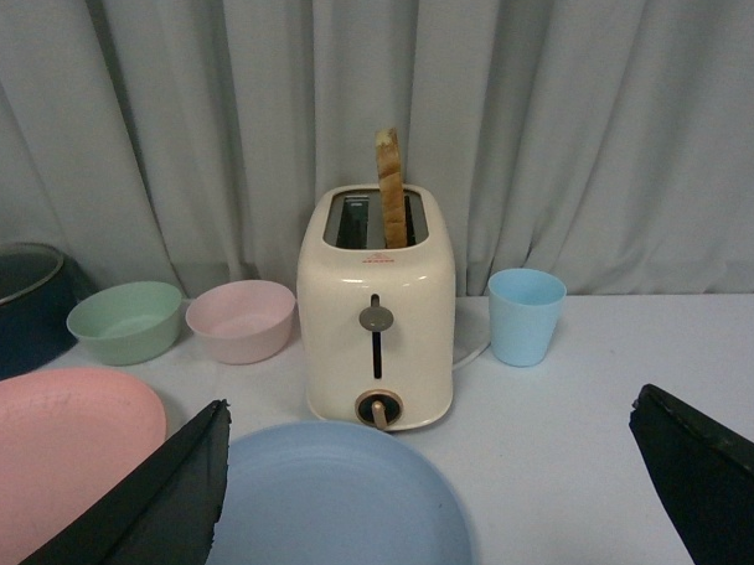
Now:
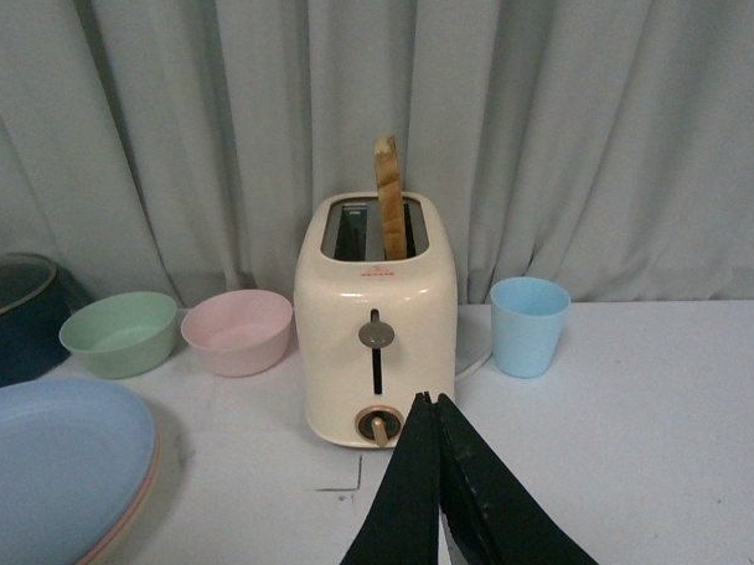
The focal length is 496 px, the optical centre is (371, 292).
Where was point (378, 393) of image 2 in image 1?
[378, 377]
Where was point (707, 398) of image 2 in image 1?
[699, 387]
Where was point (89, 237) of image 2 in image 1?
[96, 227]
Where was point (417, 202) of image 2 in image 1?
[417, 194]
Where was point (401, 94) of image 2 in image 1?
[402, 89]
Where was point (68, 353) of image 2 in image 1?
[76, 340]
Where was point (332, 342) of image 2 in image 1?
[334, 327]
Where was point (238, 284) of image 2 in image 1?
[242, 274]
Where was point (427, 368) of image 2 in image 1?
[425, 353]
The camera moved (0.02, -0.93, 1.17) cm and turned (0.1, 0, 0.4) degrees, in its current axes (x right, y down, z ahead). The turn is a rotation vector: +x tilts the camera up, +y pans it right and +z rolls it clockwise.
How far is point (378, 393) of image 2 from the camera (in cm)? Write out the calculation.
In image 1: (378, 377)
Lens distortion: small
With the camera's turn undone = (378, 377) rotated by (-0.1, 0, -0.4) degrees = (379, 378)
Shift in y = 378 - 393 = -15 px
Pixels from centre = 378 - 292 = 86 px
Depth = (focal length * move down - pixels from centre * move ahead) / shift = (496 * (-0.93) - 86 * 1.17) / (-15) = (-461.28 - 100.62) / (-15) = -561.9 / (-15) = 37.5 cm
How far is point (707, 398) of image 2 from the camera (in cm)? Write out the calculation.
In image 1: (699, 387)
Lens distortion: small
With the camera's turn undone = (699, 387) rotated by (-0.1, 0, -0.4) degrees = (700, 386)
Shift in y = 386 - 398 = -12 px
Pixels from centre = 386 - 292 = 94 px
Depth = (focal length * move down - pixels from centre * move ahead) / shift = (496 * (-0.93) - 94 * 1.17) / (-12) = (-461.28 - 109.98) / (-12) = -571.26 / (-12) = 47.6 cm
